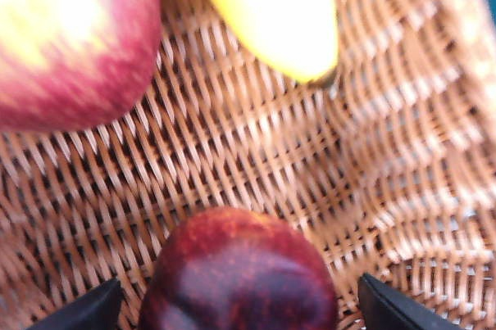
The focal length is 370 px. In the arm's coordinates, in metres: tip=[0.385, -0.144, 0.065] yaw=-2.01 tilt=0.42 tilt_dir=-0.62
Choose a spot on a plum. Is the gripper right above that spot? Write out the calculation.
Plum: pixel (239, 304)
Going straight down, the gripper lands at: (244, 286)
Gap right in the image ≈ -0.004 m
Gap up in the image ≈ 0.001 m
Image right, in the arm's axes = (cos(yaw), sin(yaw)) = (cos(-2.01), sin(-2.01)) = (-0.425, -0.905)
Image up, in the arm's axes = (-sin(yaw), cos(yaw)) = (0.905, -0.425)
Move = gap right × image right + gap up × image up = -0.004 × (-0.425, -0.905) + 0.001 × (0.905, -0.425) = (0.003, 0.003) m
Target = tip + move = (0.385, -0.144) + (0.003, 0.003) = (0.388, -0.141) m
Length of the move = √(0.003² + 0.003²) = 0.004 m
Lined up (within 0.02 m)? 0.004 < 0.02, so yes
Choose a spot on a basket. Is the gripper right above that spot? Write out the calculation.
Basket: pixel (260, 147)
Going straight down, the gripper lands at: (244, 286)
Gap right in the image ≈ 0.009 m
Gap up in the image ≈ 0.052 m
Image right, in the arm's axes = (cos(yaw), sin(yaw)) = (cos(-2.01), sin(-2.01)) = (-0.425, -0.905)
Image up, in the arm's axes = (-sin(yaw), cos(yaw)) = (0.905, -0.425)
Move = gap right × image right + gap up × image up = 0.009 × (-0.425, -0.905) + 0.052 × (0.905, -0.425) = (0.043, -0.030) m
Target = tip + move = (0.385, -0.144) + (0.043, -0.030) = (0.428, -0.174) m
Length of the move = √(0.043² + (-0.030)²) = 0.052 m
Lined up (within 0.02 m)? 0.052 ≥ 0.02, so no
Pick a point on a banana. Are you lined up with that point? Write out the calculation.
Banana: pixel (288, 33)
Going straight down, the gripper lands at: (244, 286)
Gap right in the image ≈ 0.014 m
Gap up in the image ≈ 0.083 m
Image right, in the arm's axes = (cos(yaw), sin(yaw)) = (cos(-2.01), sin(-2.01)) = (-0.425, -0.905)
Image up, in the arm's axes = (-sin(yaw), cos(yaw)) = (0.905, -0.425)
Move = gap right × image right + gap up × image up = 0.014 × (-0.425, -0.905) + 0.083 × (0.905, -0.425) = (0.069, -0.048) m
Target = tip + move = (0.385, -0.144) + (0.069, -0.048) = (0.454, -0.192) m
Length of the move = √(0.069² + (-0.048)²) = 0.084 m
Lined up (within 0.02 m)? 0.084 ≥ 0.02, so no
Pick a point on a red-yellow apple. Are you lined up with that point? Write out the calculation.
Red-yellow apple: pixel (56, 57)
Going straight down, the gripper lands at: (244, 286)
Gap right in the image ≈ -0.047 m
Gap up in the image ≈ 0.060 m
Image right, in the arm's axes = (cos(yaw), sin(yaw)) = (cos(-2.01), sin(-2.01)) = (-0.425, -0.905)
Image up, in the arm's axes = (-sin(yaw), cos(yaw)) = (0.905, -0.425)
Move = gap right × image right + gap up × image up = -0.047 × (-0.425, -0.905) + 0.060 × (0.905, -0.425) = (0.074, 0.017) m
Target = tip + move = (0.385, -0.144) + (0.074, 0.017) = (0.459, -0.127) m
Length of the move = √(0.074² + 0.017²) = 0.076 m
Lined up (within 0.02 m)? 0.076 ≥ 0.02, so no
